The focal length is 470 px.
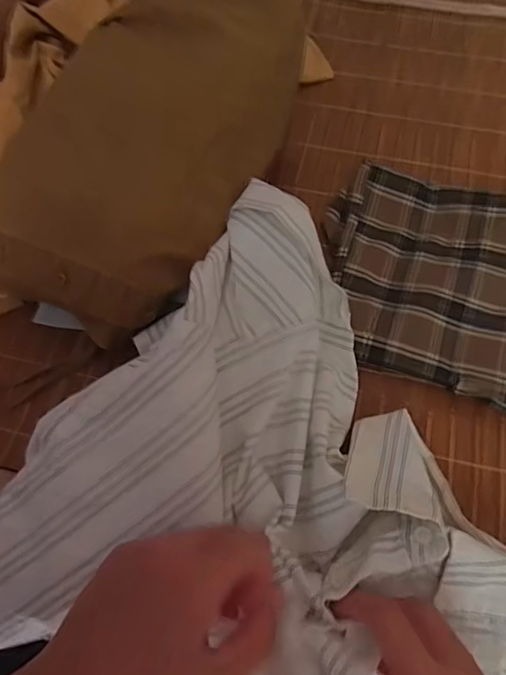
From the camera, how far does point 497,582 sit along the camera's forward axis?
295 millimetres

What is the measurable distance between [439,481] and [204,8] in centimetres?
43.9

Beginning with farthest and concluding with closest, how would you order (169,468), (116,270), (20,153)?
1. (20,153)
2. (116,270)
3. (169,468)

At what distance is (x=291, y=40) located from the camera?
41.8 cm

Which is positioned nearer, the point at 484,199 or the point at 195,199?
the point at 195,199

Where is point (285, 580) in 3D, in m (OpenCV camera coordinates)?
(0.021, 0.156, 0.296)

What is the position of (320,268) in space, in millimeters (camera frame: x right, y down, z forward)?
(53, -55, 373)

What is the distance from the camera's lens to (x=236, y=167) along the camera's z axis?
0.395 meters

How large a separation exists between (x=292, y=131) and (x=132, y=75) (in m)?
0.194

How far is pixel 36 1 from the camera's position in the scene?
643mm

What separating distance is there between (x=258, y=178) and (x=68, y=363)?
0.236 meters

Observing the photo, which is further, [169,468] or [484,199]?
[484,199]

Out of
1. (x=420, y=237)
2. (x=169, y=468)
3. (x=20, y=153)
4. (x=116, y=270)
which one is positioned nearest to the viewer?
(x=169, y=468)

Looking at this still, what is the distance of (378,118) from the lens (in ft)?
1.773

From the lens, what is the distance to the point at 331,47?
587 mm

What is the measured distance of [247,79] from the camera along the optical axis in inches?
15.30

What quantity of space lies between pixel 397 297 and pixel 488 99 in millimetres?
305

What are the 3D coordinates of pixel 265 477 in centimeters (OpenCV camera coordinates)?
(0.9, 10.4, 34.6)

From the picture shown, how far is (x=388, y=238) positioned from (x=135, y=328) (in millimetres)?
256

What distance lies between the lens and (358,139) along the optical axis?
529 mm

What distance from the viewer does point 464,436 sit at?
38.4 cm

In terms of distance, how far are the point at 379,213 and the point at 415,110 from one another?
16.7 cm

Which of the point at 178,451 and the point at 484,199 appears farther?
the point at 484,199
